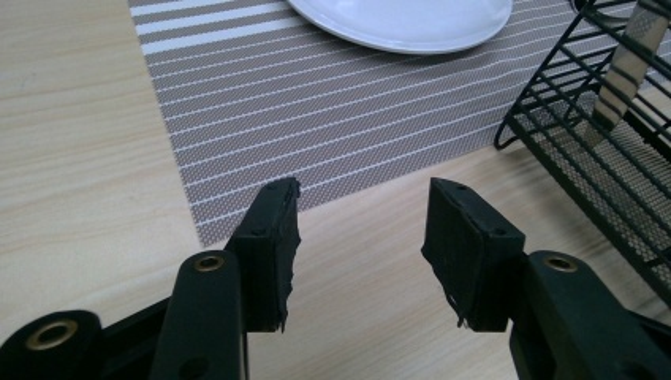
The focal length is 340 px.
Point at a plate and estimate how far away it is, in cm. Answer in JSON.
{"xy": [404, 19], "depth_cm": 27.7}
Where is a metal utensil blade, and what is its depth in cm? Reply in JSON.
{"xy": [624, 64], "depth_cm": 16.9}
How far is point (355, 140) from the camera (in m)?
0.215
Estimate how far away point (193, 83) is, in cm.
22.6
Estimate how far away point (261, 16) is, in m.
0.268
